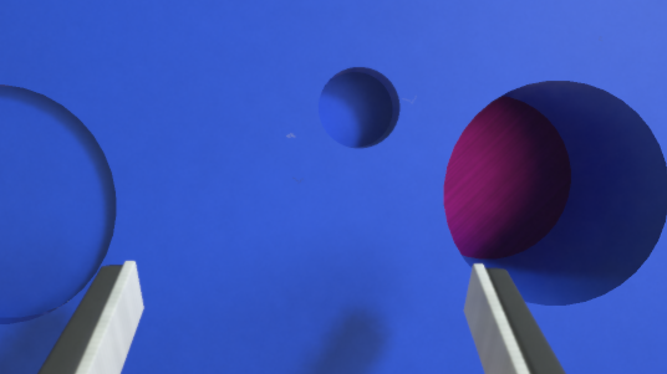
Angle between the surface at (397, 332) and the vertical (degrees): 90
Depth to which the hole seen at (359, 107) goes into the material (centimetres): 1.0
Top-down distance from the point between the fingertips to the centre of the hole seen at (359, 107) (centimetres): 3.6
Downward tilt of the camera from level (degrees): 84
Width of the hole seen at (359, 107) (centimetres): 1.8
